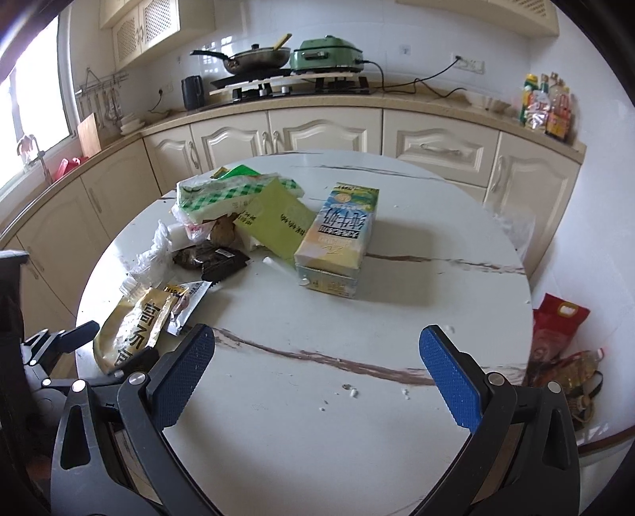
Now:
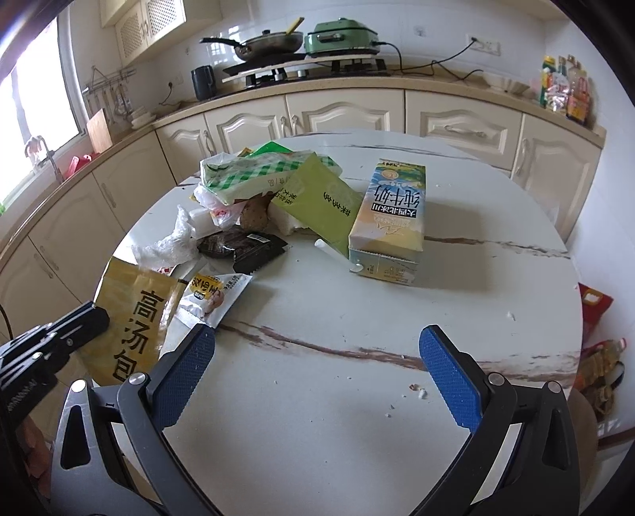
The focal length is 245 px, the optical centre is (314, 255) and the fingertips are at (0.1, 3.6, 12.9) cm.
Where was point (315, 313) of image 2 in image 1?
[266, 319]
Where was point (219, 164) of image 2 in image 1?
[193, 186]
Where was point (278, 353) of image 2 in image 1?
[233, 352]
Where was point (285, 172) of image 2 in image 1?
[249, 195]
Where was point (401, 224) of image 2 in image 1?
[342, 244]
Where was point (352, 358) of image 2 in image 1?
[294, 358]
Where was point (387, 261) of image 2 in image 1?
[328, 277]
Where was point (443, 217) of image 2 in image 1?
[393, 236]
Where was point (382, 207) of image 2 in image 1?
[328, 229]
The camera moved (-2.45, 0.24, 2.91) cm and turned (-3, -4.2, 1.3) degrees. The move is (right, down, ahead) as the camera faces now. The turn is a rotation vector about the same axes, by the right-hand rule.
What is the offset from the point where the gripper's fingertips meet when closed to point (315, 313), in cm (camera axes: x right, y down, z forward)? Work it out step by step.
In image 1: (266, 319)
Lens distortion: small
Without the rotation = (266, 319) rotated by (3, 4.2, -1.3) degrees = (286, 306)
Parallax in x = 286 - 315 = -29 px
Pixels from centre = 286 - 314 = -28 px
Depth = (focal length * move right - pixels from centre * move ahead) / parallax = (245 * (-2.45) - (-28) * 2.91) / (-29) = (-600.25 - (-81.48)) / (-29) = -518.77 / (-29) = 17.9 cm
Right of the camera = (x - centre x) * depth / focal length = (315 - 314) * 17.9 / 245 = 0.1 cm
Down from the camera = (y - centre y) * depth / focal length = (313 - 255) * 17.9 / 245 = 4.2 cm
From the fingertips = (right, down, depth) - fingertips = (0.1, 4.2, 17.9) - (0.1, 3.6, 12.9) = (0.0, 0.6, 5.0) cm
Would closing now pinch that exact spot? no
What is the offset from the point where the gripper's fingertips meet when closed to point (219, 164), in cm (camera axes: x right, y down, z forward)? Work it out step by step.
In image 1: (193, 186)
Lens distortion: too large to triangulate
Depth ~ 19.9 cm
Right of the camera ~ -8.6 cm
Down from the camera ~ -8.3 cm
From the fingertips = (right, down, depth) - fingertips = (-8.6, -8.3, 19.9) - (0.1, 3.6, 12.9) = (-8.7, -11.9, 7.0) cm
Would closing now pinch that exact spot? no
